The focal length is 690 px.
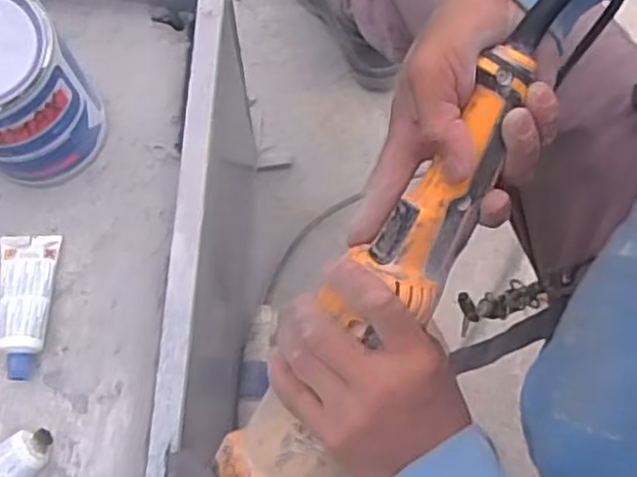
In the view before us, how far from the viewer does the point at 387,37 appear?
0.677m

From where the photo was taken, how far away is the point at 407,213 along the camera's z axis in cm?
37.7

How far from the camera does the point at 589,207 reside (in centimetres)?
49.0

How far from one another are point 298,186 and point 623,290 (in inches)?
26.75

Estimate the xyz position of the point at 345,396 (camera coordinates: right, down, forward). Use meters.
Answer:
(0.014, 0.084, 0.363)

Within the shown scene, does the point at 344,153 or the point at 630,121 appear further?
the point at 344,153

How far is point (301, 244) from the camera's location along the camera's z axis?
0.948 meters

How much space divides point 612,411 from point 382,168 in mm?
172

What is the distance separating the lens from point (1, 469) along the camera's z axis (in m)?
0.473

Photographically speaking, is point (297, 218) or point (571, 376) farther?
point (297, 218)

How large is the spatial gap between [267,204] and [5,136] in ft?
1.785

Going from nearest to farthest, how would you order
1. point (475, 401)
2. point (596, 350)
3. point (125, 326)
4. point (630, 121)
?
1. point (596, 350)
2. point (630, 121)
3. point (125, 326)
4. point (475, 401)

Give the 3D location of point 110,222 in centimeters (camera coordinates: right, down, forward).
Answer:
(-16.5, -1.3, 53.8)

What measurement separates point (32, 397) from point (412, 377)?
0.310 meters

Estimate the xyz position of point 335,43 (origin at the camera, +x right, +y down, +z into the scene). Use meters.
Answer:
(0.025, -0.296, 1.040)

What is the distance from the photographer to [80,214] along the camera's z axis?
54.1 centimetres

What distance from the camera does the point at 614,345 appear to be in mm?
329

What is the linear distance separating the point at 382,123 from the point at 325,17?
0.586 feet

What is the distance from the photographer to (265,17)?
1047 mm

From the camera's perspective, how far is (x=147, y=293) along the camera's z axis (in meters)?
0.533

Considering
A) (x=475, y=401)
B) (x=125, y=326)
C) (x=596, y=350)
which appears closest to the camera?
(x=596, y=350)

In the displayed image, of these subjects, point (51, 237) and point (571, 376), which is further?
point (51, 237)

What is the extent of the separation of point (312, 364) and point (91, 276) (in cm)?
24.1
